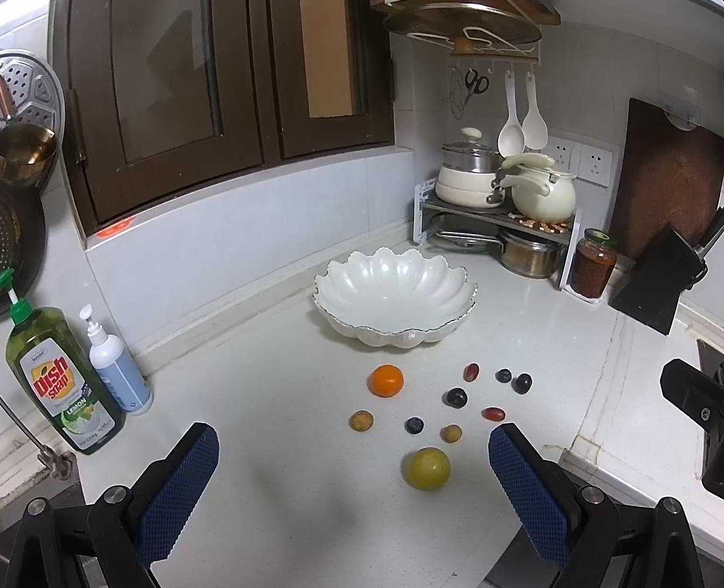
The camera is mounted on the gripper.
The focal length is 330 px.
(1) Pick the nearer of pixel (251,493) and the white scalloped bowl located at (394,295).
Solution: Pixel (251,493)
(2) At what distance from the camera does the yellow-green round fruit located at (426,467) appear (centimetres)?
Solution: 30.3 cm
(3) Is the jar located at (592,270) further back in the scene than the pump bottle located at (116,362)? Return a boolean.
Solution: True
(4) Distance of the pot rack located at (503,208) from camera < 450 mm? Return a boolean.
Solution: False
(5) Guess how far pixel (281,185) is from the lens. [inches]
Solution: 22.9 in
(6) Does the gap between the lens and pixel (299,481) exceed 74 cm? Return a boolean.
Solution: False
